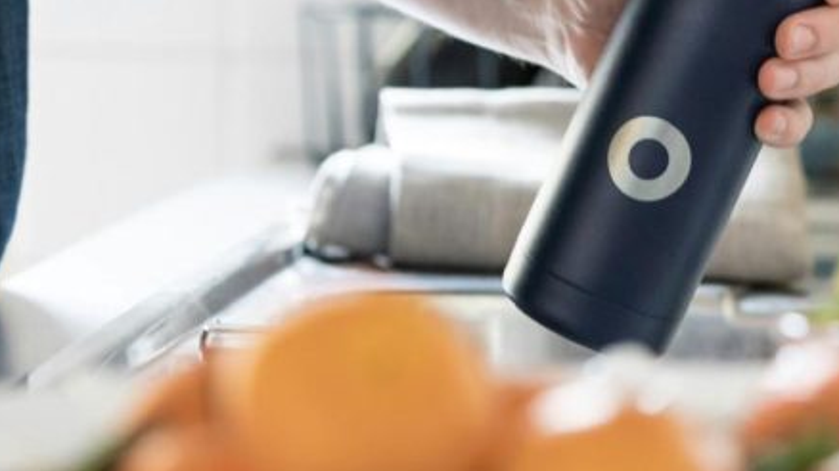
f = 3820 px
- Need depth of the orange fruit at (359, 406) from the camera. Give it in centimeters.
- 99.9 cm.
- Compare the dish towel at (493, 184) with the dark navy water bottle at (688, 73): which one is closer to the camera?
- The dark navy water bottle is nearer.
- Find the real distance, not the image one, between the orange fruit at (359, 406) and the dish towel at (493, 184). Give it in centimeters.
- Close to 81.9 cm.
